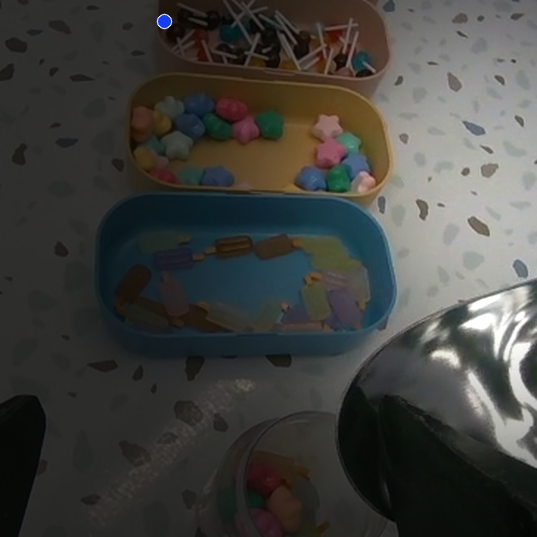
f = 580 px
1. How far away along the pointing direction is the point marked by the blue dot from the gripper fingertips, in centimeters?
40.5 centimetres
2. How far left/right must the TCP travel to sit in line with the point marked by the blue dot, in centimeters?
Left: 5.0 centimetres
